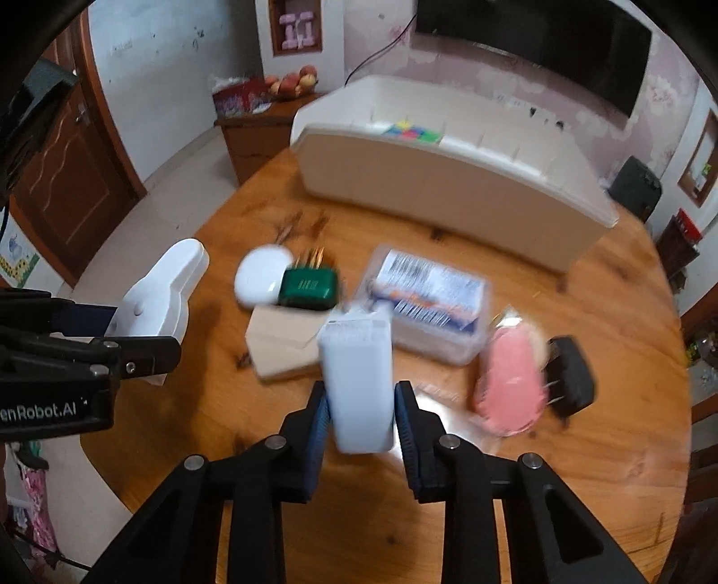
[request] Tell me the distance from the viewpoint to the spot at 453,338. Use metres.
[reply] Depth: 0.153m.
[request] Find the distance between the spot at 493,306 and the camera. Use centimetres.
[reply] 20.1cm or so.
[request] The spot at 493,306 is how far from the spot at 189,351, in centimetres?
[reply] I get 23.6cm.
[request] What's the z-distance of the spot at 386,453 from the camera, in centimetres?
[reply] It's about 14.9cm away.
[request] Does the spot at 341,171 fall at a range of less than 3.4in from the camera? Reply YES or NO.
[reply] NO
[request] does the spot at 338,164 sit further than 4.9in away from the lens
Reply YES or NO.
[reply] YES
